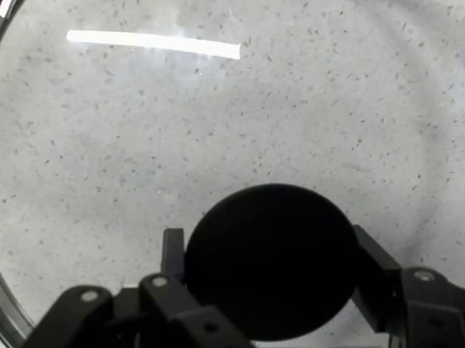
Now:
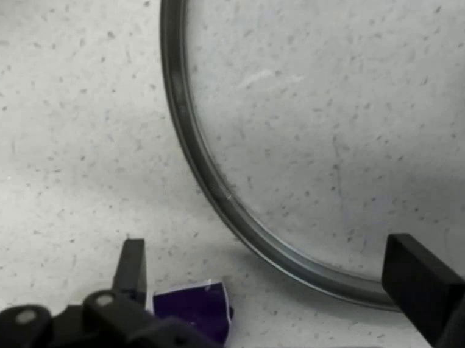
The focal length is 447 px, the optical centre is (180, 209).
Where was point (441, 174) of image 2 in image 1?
hidden
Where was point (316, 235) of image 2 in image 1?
hidden
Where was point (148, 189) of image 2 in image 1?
hidden
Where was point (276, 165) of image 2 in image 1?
hidden
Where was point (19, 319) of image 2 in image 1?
on the gripper
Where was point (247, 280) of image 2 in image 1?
out of view
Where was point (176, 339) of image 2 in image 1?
on the gripper
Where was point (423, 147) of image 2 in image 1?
hidden
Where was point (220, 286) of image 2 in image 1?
out of view
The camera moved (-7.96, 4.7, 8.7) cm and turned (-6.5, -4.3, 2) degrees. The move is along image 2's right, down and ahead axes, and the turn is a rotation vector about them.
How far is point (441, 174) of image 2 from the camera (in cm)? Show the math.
In image 1: hidden, so can't triangulate
Depth ≈ 22.0 cm
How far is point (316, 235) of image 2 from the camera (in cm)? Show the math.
In image 1: hidden, so can't triangulate
Depth ≈ 23.6 cm
